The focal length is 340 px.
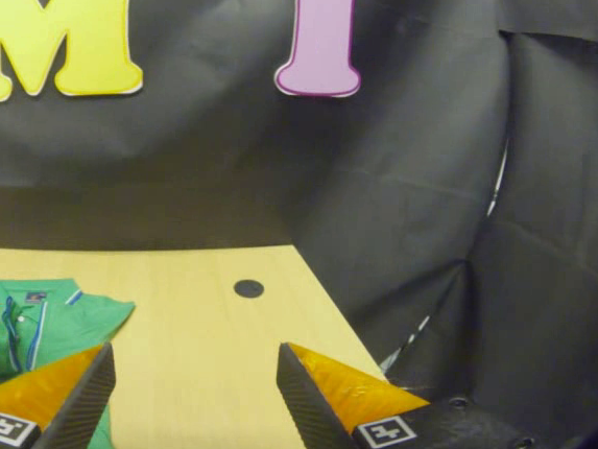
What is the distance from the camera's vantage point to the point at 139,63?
41.3cm

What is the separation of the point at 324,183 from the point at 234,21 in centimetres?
37.6

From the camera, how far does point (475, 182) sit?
69.7cm

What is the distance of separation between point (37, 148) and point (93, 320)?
33.4cm

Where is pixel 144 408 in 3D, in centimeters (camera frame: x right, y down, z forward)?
(-16.0, 25.3, 30.8)

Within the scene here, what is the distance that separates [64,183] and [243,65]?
37.9cm

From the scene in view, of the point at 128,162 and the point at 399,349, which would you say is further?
the point at 399,349

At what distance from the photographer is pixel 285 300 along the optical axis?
22.21 inches

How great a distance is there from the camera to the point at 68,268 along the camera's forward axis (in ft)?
1.631

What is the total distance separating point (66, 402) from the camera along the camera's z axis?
7.6cm

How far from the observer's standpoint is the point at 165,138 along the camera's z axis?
486 mm

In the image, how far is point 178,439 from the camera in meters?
0.284

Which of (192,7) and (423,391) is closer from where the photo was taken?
(192,7)

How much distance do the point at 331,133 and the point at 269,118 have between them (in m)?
0.124

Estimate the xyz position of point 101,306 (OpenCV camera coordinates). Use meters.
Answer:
(-0.295, 0.152, 0.438)

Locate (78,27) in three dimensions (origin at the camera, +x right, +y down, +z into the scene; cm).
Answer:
(-31.4, -35.2, 34.6)

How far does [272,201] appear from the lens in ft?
2.122

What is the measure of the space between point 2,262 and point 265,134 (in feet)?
1.894

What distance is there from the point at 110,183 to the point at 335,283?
0.536 meters

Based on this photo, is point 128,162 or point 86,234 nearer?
point 128,162

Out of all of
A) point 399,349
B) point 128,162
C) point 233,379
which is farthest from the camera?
point 399,349

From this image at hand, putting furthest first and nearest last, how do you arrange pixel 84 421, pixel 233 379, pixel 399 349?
pixel 399 349, pixel 233 379, pixel 84 421

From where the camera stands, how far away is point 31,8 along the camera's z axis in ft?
0.959
